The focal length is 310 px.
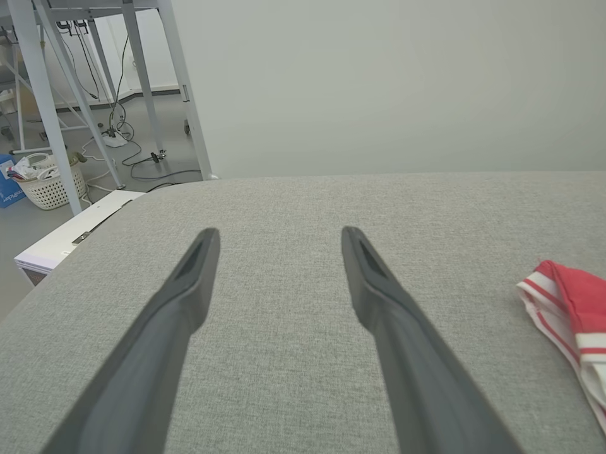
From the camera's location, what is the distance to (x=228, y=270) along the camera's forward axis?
0.286 meters

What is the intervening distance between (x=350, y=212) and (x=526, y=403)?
214 millimetres

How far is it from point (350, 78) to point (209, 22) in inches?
11.14

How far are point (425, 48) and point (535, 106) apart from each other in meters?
0.219

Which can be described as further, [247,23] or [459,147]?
[459,147]

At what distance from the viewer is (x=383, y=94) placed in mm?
578

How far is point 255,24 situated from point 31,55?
2.299 ft

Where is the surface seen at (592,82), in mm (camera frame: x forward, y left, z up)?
(525, -475, 237)

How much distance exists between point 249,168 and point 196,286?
67.2cm

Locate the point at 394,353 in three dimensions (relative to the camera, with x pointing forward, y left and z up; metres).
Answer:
(0.072, -0.020, -0.028)

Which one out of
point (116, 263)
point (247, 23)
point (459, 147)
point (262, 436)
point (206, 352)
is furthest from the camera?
point (459, 147)

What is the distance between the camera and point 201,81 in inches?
24.00

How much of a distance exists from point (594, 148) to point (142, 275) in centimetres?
76.6

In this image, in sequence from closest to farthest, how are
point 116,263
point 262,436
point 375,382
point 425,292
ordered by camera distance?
point 262,436 → point 375,382 → point 425,292 → point 116,263

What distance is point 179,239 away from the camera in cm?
33.5

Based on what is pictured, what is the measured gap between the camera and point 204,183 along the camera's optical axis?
47.3 cm

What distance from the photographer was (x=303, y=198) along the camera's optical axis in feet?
1.264

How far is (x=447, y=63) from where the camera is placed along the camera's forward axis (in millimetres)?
535

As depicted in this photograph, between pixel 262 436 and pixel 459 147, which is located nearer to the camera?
pixel 262 436

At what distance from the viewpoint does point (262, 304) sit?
0.826ft

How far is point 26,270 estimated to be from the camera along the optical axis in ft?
2.145

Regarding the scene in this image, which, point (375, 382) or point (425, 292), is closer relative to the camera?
point (375, 382)

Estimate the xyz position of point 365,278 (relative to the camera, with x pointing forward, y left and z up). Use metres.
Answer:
(0.086, -0.017, -0.014)
